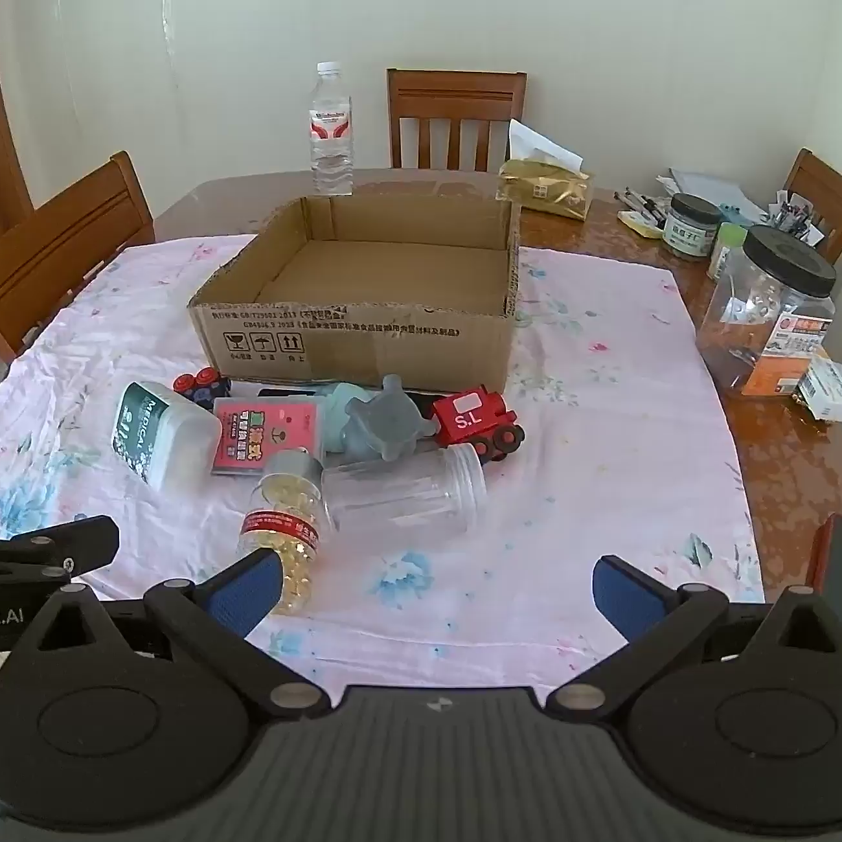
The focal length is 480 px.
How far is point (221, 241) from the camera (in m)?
0.557
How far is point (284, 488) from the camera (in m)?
0.269
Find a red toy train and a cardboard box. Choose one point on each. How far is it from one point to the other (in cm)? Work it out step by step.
Red toy train: at (475, 416), depth ≈ 31.2 cm
Cardboard box: at (349, 287), depth ≈ 45.4 cm
Gap in the image plane ≈ 17.6 cm
Depth gap = 45.4 - 31.2 = 14.2 cm
Distance = √(gap in the image plane² + depth gap²) = √(17.6² + 14.2²) = 22.6 cm
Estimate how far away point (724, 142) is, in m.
1.078
